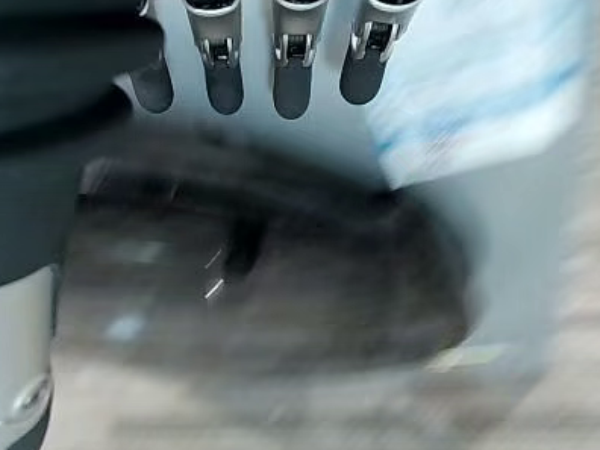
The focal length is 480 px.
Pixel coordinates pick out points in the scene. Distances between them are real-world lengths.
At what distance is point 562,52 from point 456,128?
38 millimetres

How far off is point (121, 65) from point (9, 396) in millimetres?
53

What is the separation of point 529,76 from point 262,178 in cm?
10.1

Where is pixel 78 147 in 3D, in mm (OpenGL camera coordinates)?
(-25, 9, -52)

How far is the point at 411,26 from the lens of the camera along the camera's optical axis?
0.469 feet

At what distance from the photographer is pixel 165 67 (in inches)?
5.77

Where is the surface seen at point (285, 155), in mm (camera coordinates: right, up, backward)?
(-6, 28, -191)

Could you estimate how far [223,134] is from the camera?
0.182 metres

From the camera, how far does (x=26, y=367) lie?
0.226ft

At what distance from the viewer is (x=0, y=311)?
0.194 ft

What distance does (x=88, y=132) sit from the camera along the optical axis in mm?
53

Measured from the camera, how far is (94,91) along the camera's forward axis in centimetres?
5.1

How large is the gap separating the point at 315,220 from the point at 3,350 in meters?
0.160

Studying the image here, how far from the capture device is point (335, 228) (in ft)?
0.709

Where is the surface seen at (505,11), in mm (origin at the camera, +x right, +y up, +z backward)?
(57, 60, -142)

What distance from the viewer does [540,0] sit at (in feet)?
0.461
